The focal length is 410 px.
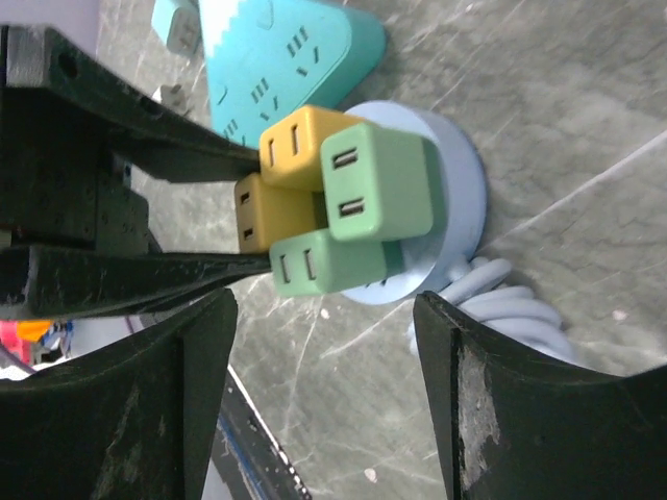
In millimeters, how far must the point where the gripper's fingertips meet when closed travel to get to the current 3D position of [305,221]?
63

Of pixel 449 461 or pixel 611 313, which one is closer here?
pixel 449 461

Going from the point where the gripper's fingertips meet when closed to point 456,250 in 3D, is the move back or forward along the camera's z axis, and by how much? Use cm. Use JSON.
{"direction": "forward", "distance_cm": 3.1}

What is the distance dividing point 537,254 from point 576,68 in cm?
7.6

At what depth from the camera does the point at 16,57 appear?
12.0 cm

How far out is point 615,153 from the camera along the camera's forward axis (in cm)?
15.2

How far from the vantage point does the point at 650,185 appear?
14.5cm

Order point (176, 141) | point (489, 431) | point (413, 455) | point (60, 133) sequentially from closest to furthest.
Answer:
point (489, 431) → point (60, 133) → point (176, 141) → point (413, 455)

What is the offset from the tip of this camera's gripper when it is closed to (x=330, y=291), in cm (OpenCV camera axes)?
(-0.1, 0.0, 1.2)

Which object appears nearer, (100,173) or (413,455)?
(100,173)

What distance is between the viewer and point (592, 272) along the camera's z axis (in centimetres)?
16.1

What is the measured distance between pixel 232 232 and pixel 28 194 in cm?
23.2

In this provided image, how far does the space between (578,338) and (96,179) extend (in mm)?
207

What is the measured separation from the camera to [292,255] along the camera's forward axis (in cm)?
17.3

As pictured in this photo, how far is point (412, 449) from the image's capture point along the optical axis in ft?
0.769

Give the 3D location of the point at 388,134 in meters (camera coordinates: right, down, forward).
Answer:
(0.017, -0.041, 0.149)

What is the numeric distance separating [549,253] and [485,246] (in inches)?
1.15

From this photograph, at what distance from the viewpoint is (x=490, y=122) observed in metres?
0.186

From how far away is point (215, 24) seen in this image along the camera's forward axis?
0.261 m

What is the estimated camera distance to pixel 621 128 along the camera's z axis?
15.0cm

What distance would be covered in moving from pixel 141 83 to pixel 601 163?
19.69 inches

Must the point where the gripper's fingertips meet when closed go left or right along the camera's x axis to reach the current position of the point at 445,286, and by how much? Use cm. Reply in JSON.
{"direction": "right", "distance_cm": 5.1}

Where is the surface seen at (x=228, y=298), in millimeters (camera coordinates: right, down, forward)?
(-39, 18, 143)

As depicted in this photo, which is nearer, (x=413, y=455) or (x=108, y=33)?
(x=413, y=455)

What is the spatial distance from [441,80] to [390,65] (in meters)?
0.036

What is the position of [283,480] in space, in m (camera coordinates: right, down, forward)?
(-0.047, 0.190, 0.330)

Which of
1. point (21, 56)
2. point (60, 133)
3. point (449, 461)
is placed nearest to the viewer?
point (449, 461)
